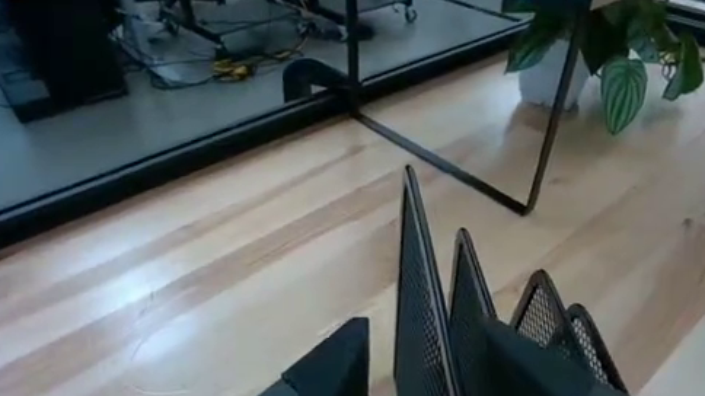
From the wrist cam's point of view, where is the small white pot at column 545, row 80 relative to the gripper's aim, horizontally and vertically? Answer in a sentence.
That's 14.1 centimeters to the right and 5.9 centimeters up.
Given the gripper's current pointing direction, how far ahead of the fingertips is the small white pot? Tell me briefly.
Around 36.6 centimeters forward.
